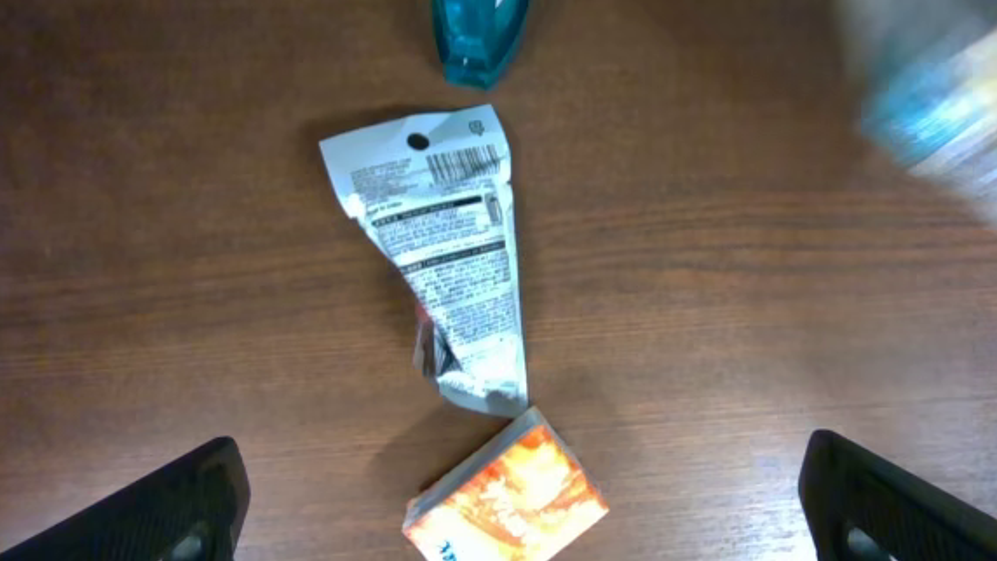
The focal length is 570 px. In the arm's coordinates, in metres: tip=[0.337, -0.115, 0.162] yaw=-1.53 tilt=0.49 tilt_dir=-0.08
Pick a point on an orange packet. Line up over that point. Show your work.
Orange packet: at (516, 502)
Where the gripper would land: (503, 353)
Offset right in the picture ≈ 0.007 m
Offset up in the picture ≈ -0.060 m
Picture right, in the arm's axes = (cos(yaw), sin(yaw)) = (cos(-1.53), sin(-1.53)) = (0.041, -0.999)
Picture up, in the arm's axes = (-sin(yaw), cos(yaw)) = (0.999, 0.041)
Move = offset right × picture right + offset up × picture up = 0.007 × (0.041, -0.999) + (-0.060) × (0.999, 0.041) = (-0.060, -0.009) m
Target = tip + move = (0.337, -0.115) + (-0.060, -0.009) = (0.277, -0.124) m
Distance to move = √((-0.060)² + (-0.009)²) = 0.061 m
Lined up before moving (within 0.02 m)? 0.061 ≥ 0.02, so no
